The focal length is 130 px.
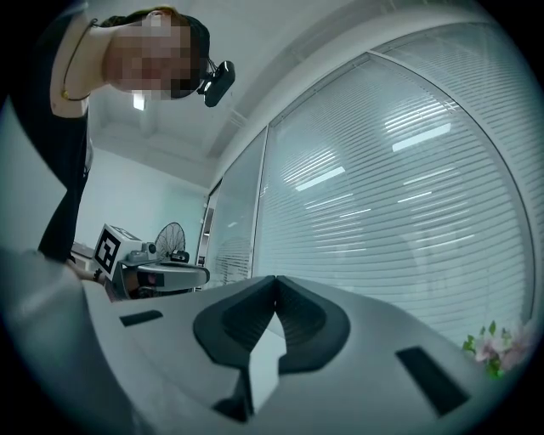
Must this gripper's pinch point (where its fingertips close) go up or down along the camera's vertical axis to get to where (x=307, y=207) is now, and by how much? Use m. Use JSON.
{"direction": "up", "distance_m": 0.085}

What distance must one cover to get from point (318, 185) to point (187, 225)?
252.5cm

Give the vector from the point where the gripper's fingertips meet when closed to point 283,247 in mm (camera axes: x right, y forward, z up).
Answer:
(56, 491, -103)

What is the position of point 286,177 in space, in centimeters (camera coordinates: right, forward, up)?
(7.5, 72.9, 22.1)

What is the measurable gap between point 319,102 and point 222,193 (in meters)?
1.477

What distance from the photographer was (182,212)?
2.215m

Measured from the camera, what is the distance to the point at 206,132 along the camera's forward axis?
235.8 centimetres

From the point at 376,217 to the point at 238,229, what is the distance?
34.87 inches

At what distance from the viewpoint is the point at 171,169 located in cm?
230.2

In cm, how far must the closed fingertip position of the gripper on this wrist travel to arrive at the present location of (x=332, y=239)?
39.9

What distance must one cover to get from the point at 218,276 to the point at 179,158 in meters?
2.882

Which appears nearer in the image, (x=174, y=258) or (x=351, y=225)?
(x=351, y=225)

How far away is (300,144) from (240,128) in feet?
6.862

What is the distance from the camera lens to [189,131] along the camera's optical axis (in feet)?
7.453

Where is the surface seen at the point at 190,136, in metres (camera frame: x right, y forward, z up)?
(-1.902, 2.394, 1.818)

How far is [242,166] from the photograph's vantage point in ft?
4.411

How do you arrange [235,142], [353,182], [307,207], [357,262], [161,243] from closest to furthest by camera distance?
[357,262] → [353,182] → [307,207] → [161,243] → [235,142]

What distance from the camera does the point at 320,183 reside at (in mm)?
543

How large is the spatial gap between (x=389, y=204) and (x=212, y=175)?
128.86 inches

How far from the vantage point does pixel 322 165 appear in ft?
1.828

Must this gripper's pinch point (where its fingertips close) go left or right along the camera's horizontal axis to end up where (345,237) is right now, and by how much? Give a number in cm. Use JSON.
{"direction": "right", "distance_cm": 25.5}

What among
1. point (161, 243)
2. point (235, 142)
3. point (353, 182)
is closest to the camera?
point (353, 182)

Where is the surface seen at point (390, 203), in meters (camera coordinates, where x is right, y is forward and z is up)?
(0.364, 0.316, 0.036)

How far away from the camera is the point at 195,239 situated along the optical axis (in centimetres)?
224.3

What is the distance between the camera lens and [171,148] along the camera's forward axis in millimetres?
2372

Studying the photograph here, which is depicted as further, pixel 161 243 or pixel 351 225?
pixel 161 243

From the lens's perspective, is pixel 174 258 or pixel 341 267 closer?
pixel 341 267
